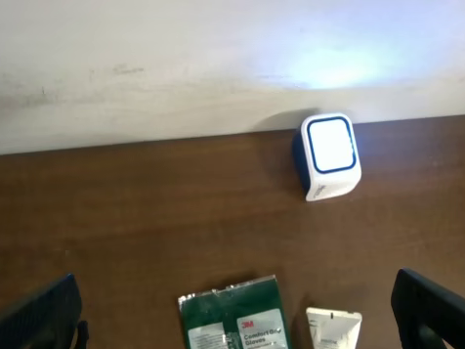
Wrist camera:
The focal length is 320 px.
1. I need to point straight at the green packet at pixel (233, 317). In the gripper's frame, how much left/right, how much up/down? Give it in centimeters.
Go 0.8 centimeters left and 29.3 centimeters down.
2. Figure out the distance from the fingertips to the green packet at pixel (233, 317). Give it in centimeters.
37.6 centimeters from the fingertips.
